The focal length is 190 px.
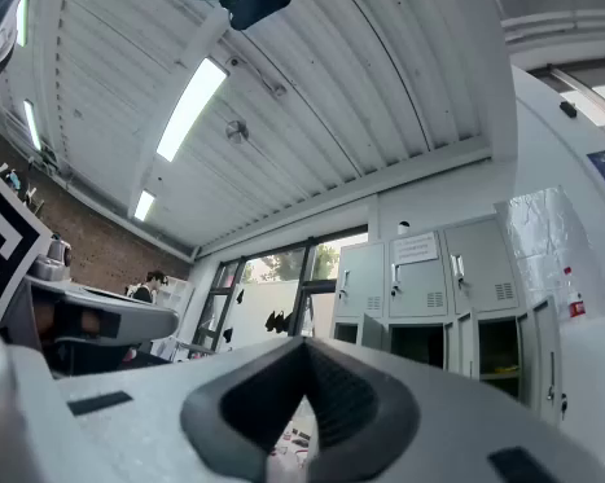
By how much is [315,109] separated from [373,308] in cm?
155.5

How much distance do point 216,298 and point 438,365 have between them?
3.642 metres

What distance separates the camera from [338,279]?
113.1 cm

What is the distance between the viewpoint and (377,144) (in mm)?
1618

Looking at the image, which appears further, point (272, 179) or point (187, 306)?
point (187, 306)

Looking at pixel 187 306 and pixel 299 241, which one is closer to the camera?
pixel 299 241

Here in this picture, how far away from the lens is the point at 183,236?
12.953 feet

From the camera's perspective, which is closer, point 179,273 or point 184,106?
point 184,106

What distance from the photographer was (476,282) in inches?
25.02

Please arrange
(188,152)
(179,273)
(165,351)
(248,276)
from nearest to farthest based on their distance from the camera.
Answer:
(188,152), (165,351), (248,276), (179,273)

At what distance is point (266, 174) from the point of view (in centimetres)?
216.8

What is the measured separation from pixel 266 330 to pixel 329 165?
207.9cm

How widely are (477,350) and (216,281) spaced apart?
4.161 metres

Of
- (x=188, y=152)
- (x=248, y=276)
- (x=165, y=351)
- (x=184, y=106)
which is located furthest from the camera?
(x=248, y=276)

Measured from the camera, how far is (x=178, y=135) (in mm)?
1422

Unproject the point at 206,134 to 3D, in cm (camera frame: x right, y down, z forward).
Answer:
(-100.1, -111.8, 179.2)

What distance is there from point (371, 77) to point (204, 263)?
4.215 metres

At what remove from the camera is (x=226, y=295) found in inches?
131.13

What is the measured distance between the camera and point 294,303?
2.162 metres

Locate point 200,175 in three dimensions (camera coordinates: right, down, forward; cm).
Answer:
(-132.7, -85.7, 232.6)

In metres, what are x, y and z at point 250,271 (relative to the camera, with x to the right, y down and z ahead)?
(-0.888, 0.508, 3.277)

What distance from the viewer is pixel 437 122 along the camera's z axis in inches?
50.87

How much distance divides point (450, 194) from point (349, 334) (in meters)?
1.345
